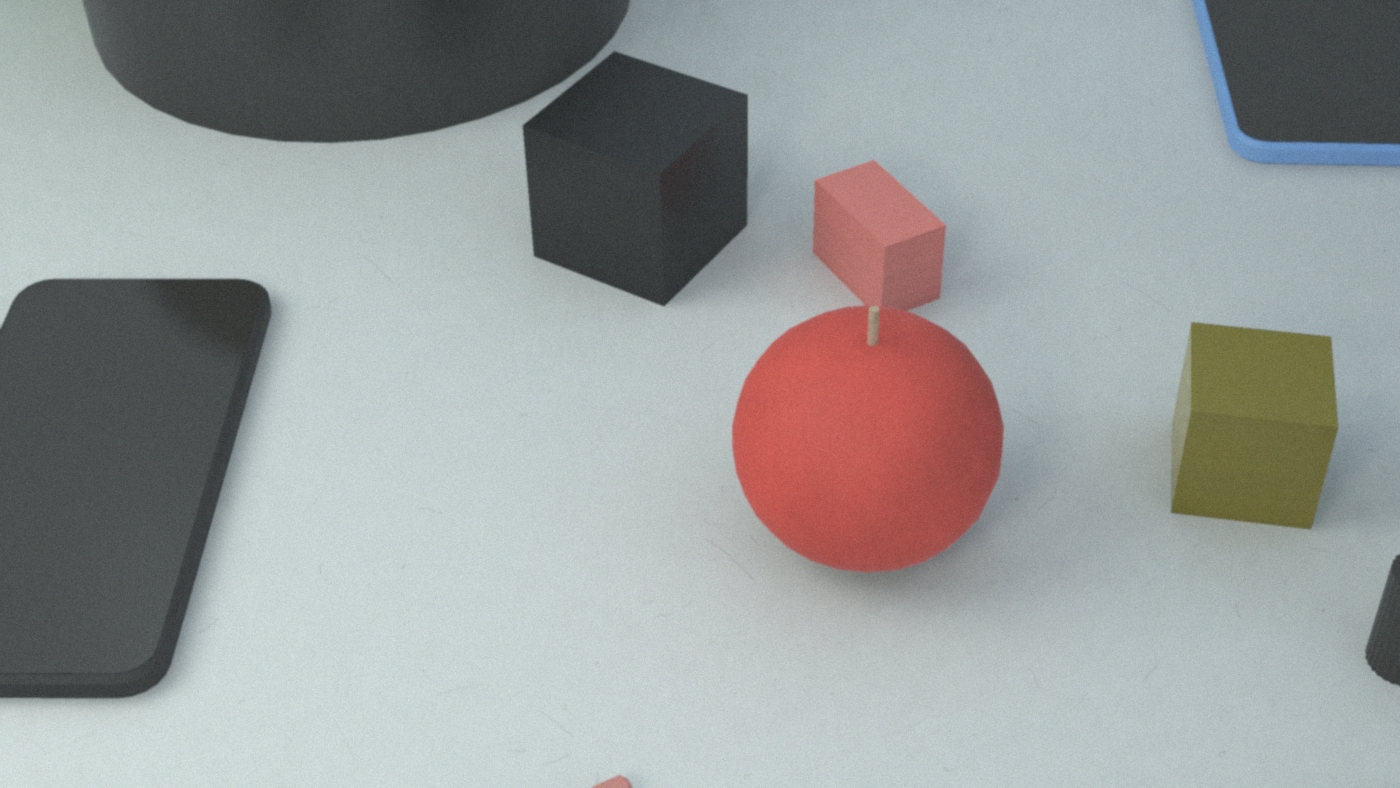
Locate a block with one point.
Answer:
[1253, 425]

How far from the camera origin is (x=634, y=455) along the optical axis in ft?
1.75

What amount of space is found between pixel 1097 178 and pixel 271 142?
26.7cm

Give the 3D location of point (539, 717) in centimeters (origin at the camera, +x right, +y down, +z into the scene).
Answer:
(-3.8, 7.6, 46.5)

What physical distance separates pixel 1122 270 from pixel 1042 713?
0.573 ft

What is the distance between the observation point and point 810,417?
46.3 cm

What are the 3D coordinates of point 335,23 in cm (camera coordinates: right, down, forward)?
(-11.3, -11.5, 61.8)

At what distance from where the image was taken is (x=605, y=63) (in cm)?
59.3

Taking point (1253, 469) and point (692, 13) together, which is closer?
point (1253, 469)

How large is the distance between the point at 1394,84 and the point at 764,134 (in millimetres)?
207

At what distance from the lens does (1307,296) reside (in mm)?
580

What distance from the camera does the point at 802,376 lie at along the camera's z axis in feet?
1.54

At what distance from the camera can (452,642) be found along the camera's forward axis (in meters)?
0.48

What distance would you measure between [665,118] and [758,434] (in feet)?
0.44

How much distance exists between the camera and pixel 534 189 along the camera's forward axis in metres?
0.58

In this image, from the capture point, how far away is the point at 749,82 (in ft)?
2.20

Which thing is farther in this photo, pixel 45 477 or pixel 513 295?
pixel 513 295

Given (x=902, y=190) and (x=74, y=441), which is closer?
(x=74, y=441)

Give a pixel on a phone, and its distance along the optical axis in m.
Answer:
(113, 470), 0.519 m
